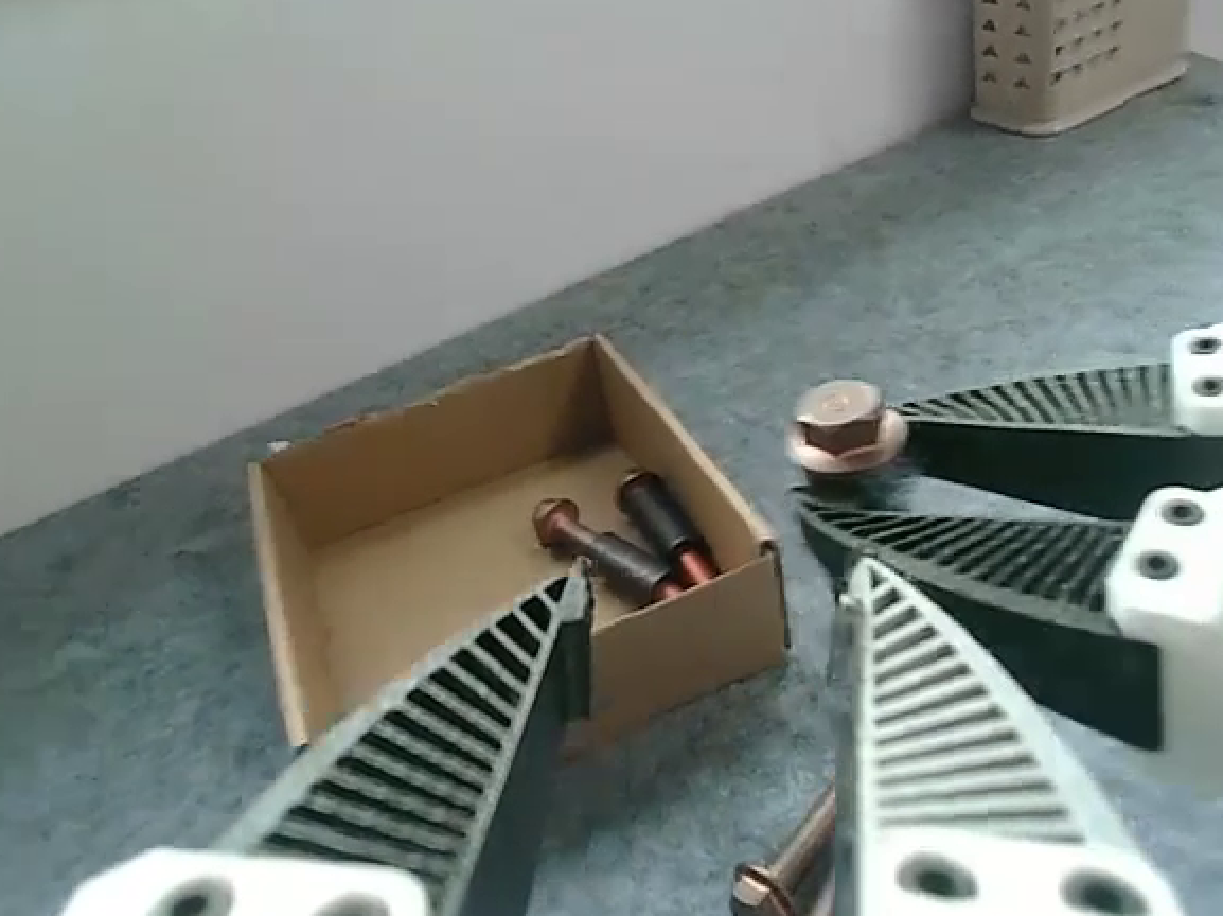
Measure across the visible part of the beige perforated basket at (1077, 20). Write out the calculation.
True span ≈ 12.6 cm
Opposite edges: (973, 33), (1188, 33)
Apparent span = 1188 - 973 = 215 px
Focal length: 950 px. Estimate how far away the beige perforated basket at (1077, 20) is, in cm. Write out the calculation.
Depth = focal length * true span / apparent span = 950 * 12.6 / 215 = 55.7 cm
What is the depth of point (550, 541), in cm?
36.8
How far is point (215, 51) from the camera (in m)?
0.400
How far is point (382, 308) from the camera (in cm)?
49.3
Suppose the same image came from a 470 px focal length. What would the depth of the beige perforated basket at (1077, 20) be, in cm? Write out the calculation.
Depth = focal length * true span / apparent span = 470 * 12.6 / 215 = 27.5 cm
